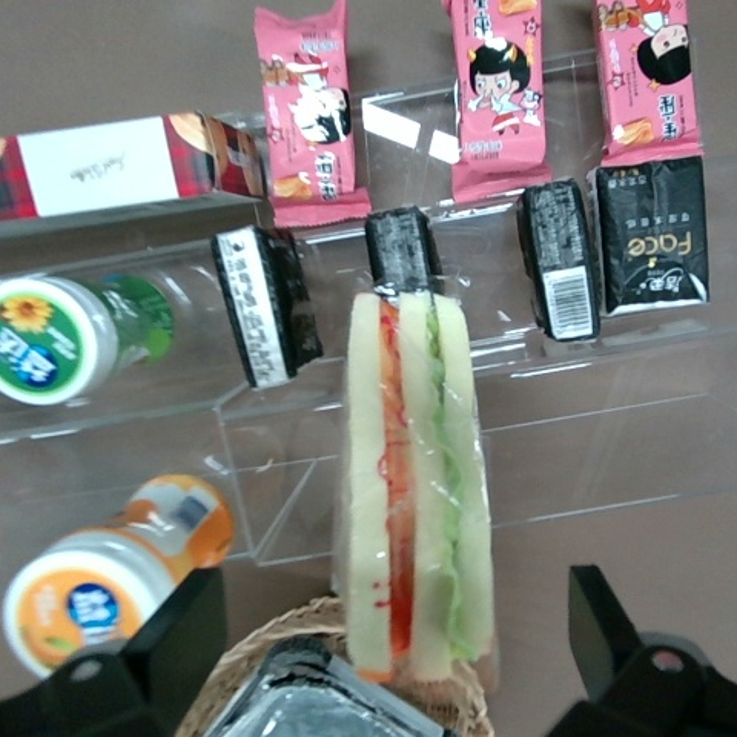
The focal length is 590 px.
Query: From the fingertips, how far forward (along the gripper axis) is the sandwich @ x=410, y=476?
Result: 56 mm.
